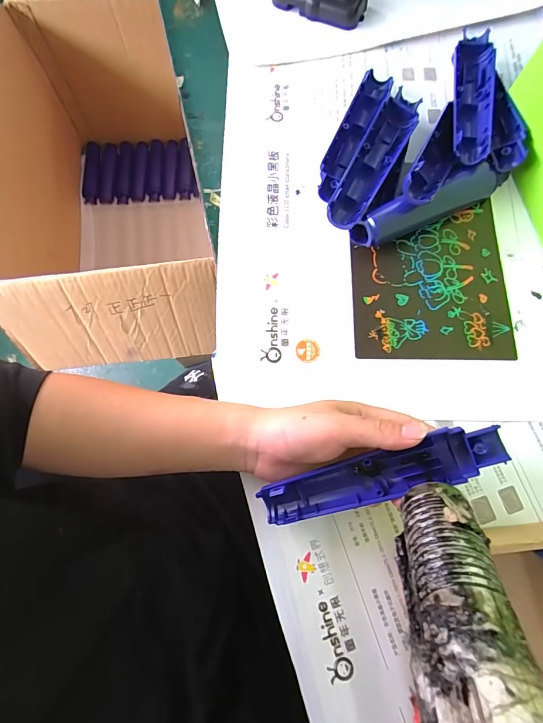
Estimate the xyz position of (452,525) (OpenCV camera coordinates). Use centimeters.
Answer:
(9.2, 8.3, 18.7)

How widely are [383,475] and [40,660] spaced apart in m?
0.242

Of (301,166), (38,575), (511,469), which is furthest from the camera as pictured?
(301,166)

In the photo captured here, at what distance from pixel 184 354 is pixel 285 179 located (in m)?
0.342

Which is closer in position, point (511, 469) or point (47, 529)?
point (47, 529)

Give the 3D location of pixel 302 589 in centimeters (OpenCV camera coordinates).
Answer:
(2.4, 17.6, 28.4)

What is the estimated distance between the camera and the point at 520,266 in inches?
14.30

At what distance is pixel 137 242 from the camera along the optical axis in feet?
3.211

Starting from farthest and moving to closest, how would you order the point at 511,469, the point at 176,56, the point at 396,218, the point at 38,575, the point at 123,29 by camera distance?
the point at 123,29
the point at 176,56
the point at 396,218
the point at 511,469
the point at 38,575

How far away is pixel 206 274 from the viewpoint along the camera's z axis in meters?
0.519

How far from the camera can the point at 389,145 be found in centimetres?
37.7

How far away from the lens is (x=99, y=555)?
11.53 inches

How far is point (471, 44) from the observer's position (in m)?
0.401

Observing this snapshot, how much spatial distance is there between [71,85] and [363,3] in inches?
26.52

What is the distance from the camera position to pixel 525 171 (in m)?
0.376

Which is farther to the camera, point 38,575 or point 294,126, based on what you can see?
point 294,126

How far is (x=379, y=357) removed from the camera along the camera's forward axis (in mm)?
335

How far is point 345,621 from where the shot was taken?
0.918 feet

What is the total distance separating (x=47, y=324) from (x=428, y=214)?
529 mm

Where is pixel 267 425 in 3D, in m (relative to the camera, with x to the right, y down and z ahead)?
(-0.003, 0.045, 0.264)

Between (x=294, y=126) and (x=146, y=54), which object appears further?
(x=146, y=54)

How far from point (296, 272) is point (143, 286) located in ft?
0.866

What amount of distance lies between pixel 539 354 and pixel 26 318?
2.089 ft
